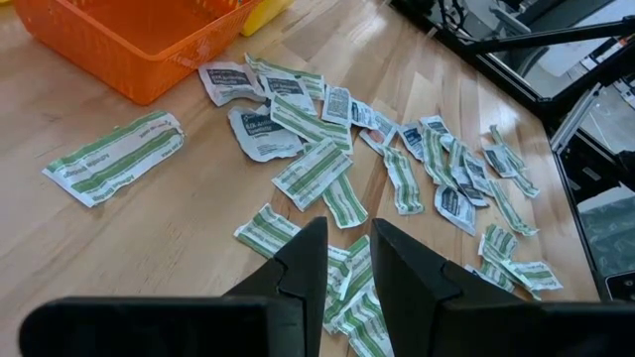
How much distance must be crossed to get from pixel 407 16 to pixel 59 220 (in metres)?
0.683

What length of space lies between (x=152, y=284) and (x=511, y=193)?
17.41 inches

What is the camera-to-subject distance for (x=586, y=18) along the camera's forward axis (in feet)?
5.889

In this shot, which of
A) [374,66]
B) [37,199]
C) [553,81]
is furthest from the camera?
[553,81]

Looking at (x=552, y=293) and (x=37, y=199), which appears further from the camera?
(x=552, y=293)

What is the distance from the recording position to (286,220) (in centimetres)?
23.8

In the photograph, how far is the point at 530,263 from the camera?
0.359m

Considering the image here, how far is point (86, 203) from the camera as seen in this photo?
18.1cm

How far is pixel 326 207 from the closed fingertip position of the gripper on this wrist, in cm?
15.6

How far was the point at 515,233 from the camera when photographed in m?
0.384

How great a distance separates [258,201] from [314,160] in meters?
0.072

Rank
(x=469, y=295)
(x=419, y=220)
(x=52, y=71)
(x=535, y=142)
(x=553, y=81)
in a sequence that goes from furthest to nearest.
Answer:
(x=553, y=81)
(x=535, y=142)
(x=419, y=220)
(x=52, y=71)
(x=469, y=295)

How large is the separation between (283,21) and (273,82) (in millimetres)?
133

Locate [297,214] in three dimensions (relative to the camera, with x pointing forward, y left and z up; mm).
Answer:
(247, 17, -26)

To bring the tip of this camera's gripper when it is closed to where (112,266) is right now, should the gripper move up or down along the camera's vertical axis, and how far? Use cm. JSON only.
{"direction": "down", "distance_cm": 2.7}

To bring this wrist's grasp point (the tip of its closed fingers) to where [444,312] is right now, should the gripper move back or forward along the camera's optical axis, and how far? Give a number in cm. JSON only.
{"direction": "back", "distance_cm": 5.4}

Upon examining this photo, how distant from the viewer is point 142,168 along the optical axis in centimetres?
20.9

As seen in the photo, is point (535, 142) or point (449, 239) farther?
point (535, 142)

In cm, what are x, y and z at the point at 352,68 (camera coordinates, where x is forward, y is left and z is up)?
(41.8, -4.3, 14.6)

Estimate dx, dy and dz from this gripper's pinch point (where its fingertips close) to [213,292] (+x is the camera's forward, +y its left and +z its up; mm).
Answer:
(78, 72, -46)

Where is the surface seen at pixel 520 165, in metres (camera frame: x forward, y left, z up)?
(0.503, -0.317, 0.025)

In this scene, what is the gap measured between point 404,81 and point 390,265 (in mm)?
439

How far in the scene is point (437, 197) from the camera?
1.122 feet

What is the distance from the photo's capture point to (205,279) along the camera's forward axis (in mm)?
189

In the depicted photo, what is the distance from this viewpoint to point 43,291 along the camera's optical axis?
0.152m

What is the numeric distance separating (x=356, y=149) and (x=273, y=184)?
11.2cm
